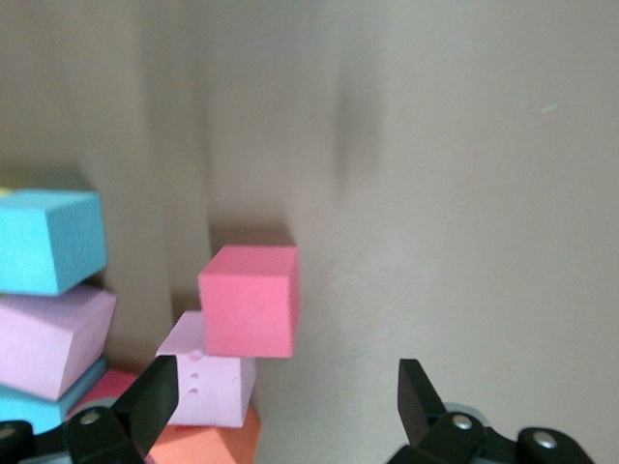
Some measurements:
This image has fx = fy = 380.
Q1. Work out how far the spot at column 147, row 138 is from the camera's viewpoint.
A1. 0.275 m.

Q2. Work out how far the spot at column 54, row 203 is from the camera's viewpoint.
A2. 0.256 m.

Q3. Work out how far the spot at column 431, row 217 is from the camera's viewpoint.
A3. 0.285 m.

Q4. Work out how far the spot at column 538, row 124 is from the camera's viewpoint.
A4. 0.263 m.

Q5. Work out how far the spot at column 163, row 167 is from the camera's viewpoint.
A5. 0.281 m.

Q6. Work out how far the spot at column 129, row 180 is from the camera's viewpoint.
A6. 0.285 m.

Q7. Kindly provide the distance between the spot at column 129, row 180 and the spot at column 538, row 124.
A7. 0.303 m.

